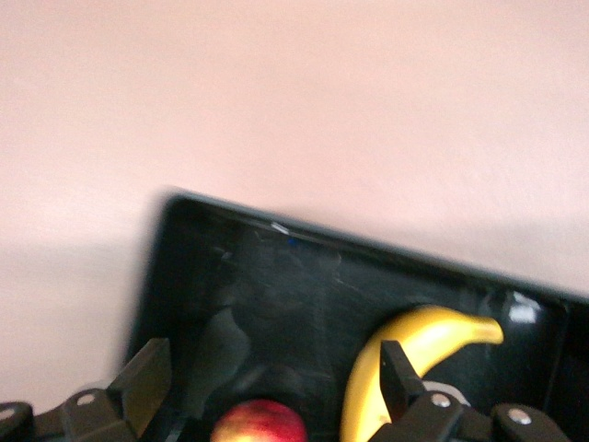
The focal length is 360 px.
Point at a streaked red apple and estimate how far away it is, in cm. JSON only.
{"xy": [259, 419], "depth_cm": 24.5}
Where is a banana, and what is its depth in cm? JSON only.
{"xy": [430, 333], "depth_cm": 25.8}
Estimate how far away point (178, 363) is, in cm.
29.2
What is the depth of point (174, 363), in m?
0.293
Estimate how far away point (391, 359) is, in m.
0.133
